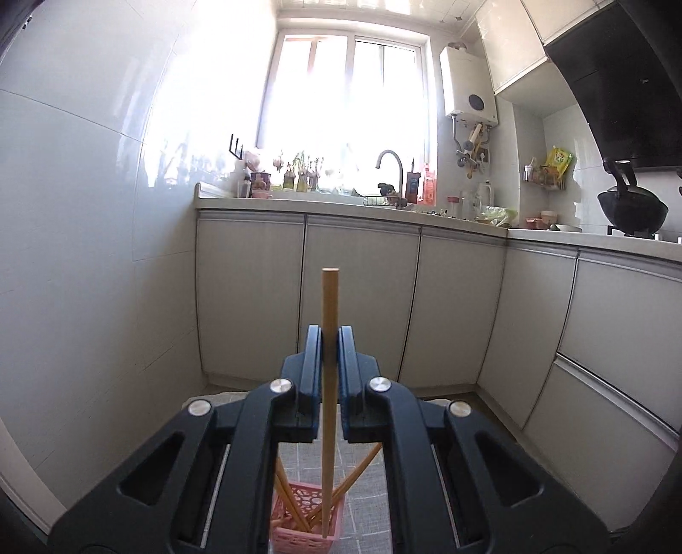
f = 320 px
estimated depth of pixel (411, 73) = 138.1 centimetres
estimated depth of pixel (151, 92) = 43.2 centimetres
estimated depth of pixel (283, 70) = 135.6 centimetres
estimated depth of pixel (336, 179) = 139.5 centimetres
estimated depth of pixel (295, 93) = 138.4 centimetres
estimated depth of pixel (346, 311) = 88.3 centimetres
